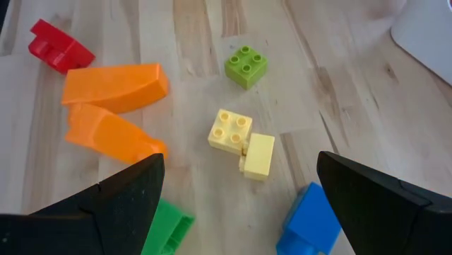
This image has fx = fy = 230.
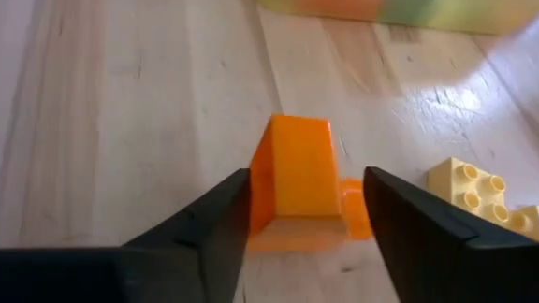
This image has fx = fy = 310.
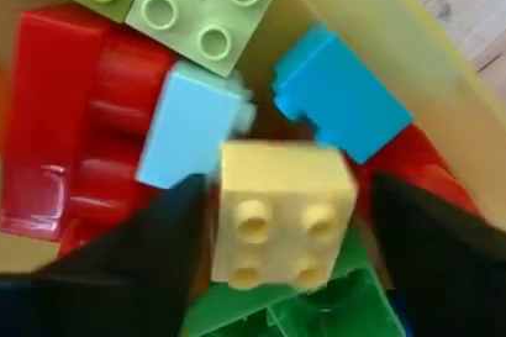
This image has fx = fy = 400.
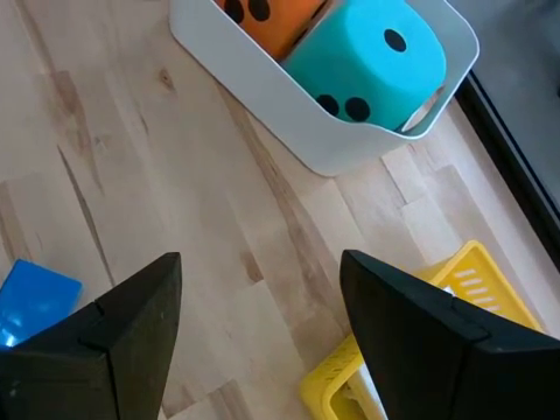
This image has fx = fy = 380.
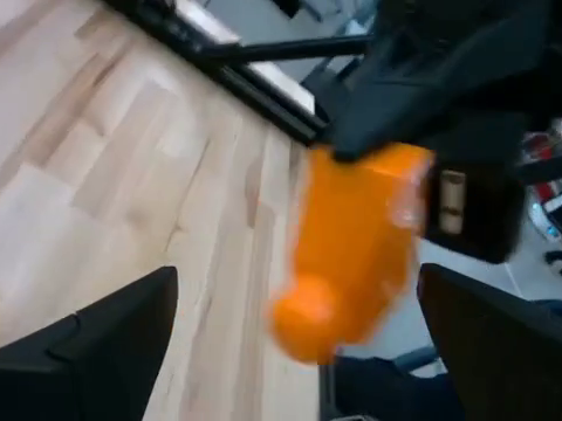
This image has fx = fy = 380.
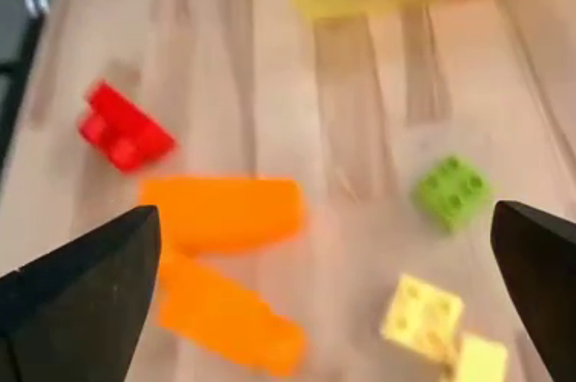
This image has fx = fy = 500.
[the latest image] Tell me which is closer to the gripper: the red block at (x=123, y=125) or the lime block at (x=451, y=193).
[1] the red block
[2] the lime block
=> [2]
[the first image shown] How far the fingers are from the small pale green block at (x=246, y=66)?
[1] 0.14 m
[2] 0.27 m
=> [1]
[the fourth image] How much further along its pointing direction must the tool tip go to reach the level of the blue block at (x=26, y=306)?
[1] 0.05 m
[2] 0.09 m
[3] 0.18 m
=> [1]
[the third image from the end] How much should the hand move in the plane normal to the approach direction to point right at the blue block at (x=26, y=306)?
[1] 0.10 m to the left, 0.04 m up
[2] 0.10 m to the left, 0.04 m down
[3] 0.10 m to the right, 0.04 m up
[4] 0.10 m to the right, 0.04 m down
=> [2]
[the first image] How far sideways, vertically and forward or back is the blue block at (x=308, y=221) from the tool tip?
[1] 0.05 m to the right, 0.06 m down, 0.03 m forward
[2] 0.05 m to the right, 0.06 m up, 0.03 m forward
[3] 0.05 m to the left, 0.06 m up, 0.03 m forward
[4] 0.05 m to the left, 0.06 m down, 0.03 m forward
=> [1]
